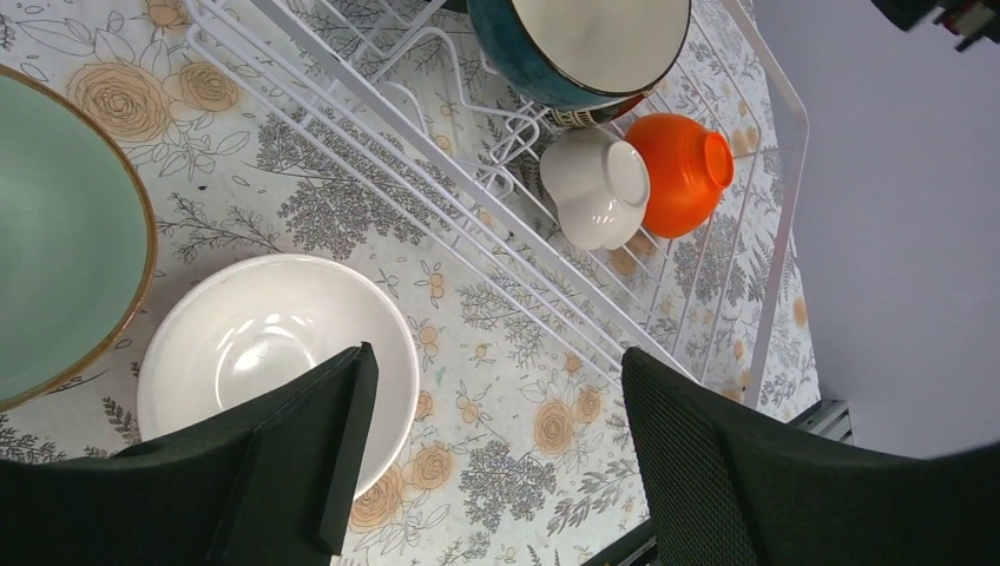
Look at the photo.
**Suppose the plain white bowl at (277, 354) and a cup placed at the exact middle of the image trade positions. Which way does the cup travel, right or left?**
Left.

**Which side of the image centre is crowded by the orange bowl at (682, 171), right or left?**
Right.

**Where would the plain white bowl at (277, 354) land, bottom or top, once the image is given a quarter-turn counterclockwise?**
Bottom.

